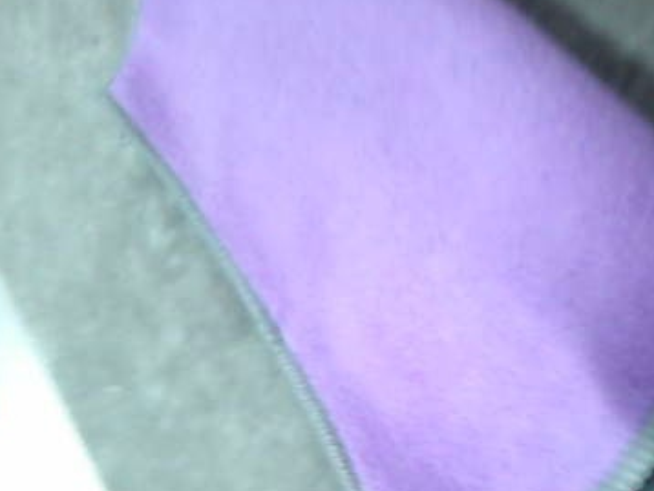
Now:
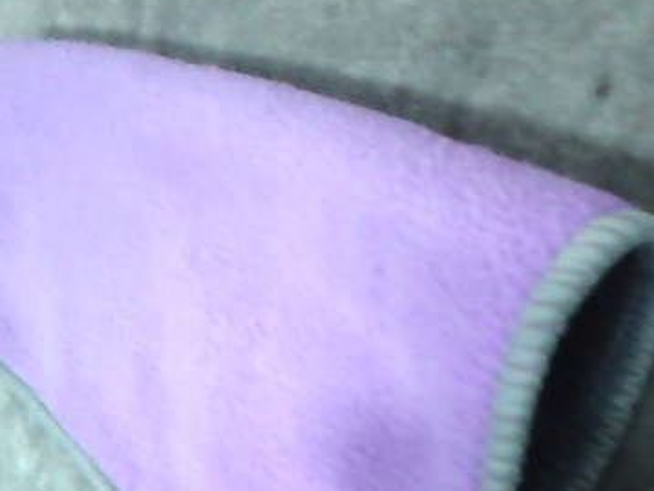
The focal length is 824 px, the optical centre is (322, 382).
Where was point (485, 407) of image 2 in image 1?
[647, 412]
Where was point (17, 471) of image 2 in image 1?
[147, 241]
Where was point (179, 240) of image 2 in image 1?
[374, 116]
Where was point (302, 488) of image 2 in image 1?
[450, 379]
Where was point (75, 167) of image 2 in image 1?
out of view
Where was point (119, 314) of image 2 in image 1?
[292, 154]
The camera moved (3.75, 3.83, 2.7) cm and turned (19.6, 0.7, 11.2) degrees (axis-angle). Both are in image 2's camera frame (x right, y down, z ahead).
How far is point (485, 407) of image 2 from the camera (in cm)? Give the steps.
In image 1: (647, 412)
Lens distortion: small
Without the rotation = (647, 412) rotated by (-19.6, -0.7, -11.2) degrees = (683, 637)
Disparity in y = 637 - 407 = 230 px
Pixels from centre = 637 - 382 = 255 px
Depth = (focal length * move down - pixels from centre * move ahead) / disparity = (824 * 3.83 - 255 * 2.7) / 230 = (3155.92 - 688.5) / 230 = 2467.42 / 230 = 10.7 cm
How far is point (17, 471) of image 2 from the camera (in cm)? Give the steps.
In image 1: (147, 241)
Lens distortion: small
Without the rotation = (147, 241) rotated by (-19.6, -0.7, -11.2) degrees = (139, 562)
Disparity in x = 139 - 17 = 122 px
Pixels from centre = 139 - 322 = -183 px
Depth = (focal length * move right - pixels from centre * move ahead) / disparity = (824 * 3.75 - (-183) * 2.7) / 122 = (3090 - (-494.1)) / 122 = 3584.1 / 122 = 29.4 cm
